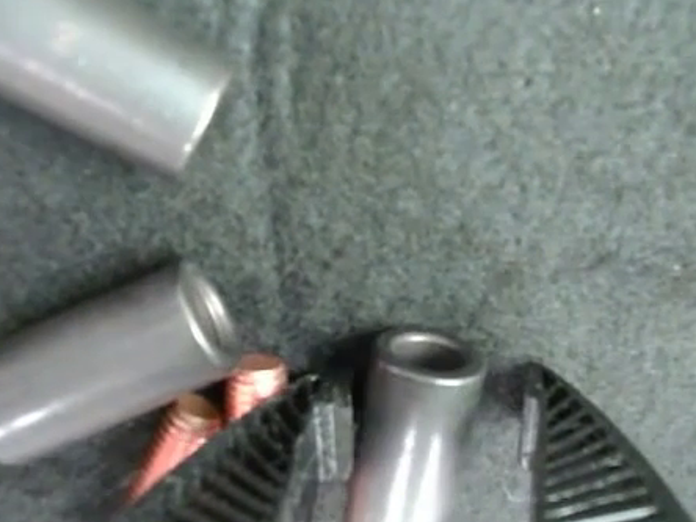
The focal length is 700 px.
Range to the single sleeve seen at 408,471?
4.5 inches.
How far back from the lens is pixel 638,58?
4.2 inches.
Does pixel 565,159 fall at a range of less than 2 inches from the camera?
No.
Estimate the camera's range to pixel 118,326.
3.9 inches.
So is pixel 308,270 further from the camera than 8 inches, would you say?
No.
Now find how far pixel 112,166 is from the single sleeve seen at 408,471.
2.6 inches.
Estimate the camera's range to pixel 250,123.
4.1 inches.
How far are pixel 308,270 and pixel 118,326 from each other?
1.2 inches.
